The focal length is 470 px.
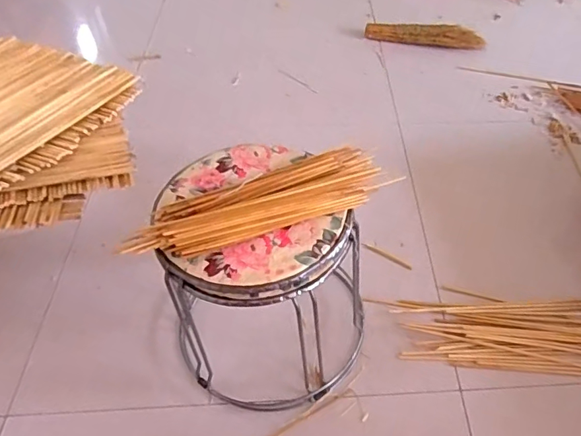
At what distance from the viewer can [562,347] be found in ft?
2.723

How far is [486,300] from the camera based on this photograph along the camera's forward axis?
3.061ft

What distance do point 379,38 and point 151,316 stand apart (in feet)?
3.973

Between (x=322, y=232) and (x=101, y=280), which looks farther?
(x=101, y=280)

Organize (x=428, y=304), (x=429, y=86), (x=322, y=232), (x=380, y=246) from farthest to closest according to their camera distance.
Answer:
(x=429, y=86)
(x=380, y=246)
(x=428, y=304)
(x=322, y=232)

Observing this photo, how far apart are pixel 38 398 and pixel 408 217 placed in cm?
82.2

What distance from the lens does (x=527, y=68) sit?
1508 mm

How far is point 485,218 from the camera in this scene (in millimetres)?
1039

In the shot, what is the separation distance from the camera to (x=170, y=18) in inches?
68.67

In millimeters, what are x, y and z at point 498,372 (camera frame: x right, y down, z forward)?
(385, 286, 817)

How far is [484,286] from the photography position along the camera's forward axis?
3.120 ft

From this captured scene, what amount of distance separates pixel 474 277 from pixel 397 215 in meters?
0.236

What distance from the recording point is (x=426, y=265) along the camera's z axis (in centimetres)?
100.7

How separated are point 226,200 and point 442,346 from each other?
50.3cm

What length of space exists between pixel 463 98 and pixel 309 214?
3.166 ft

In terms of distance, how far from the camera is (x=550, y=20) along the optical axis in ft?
5.553

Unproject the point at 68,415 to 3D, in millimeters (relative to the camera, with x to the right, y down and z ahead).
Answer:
(-380, 343, 850)

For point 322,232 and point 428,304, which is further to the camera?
point 428,304

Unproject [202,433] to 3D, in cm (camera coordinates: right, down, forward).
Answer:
(-14.5, 36.4, 79.7)

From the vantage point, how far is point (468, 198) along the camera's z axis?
1.099m

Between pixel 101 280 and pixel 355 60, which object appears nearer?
pixel 101 280

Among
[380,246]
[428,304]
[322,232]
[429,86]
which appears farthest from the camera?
[429,86]

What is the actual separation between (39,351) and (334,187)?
2.187 feet
